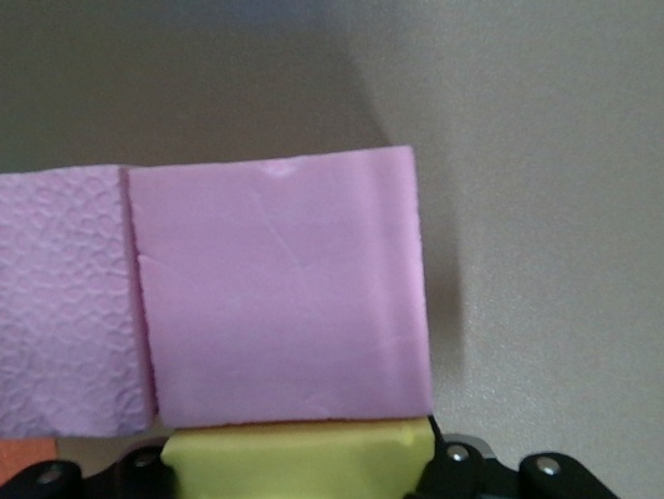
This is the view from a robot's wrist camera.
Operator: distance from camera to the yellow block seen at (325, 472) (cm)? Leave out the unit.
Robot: 10.4
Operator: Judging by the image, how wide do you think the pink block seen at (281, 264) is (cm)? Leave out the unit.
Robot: 6.1
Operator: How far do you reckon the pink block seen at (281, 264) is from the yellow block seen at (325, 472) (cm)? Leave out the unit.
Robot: 4.6
